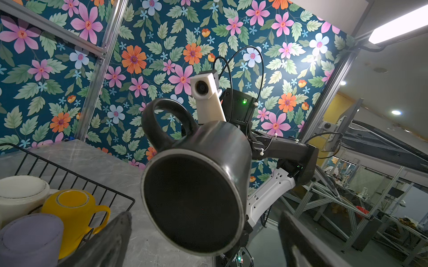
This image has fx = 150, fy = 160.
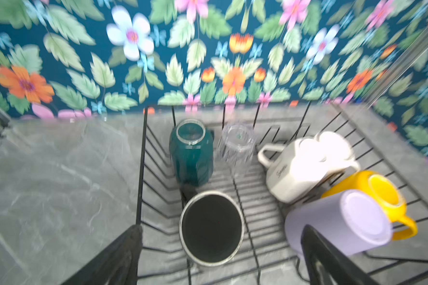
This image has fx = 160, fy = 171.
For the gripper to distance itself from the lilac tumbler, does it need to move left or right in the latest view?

Left.

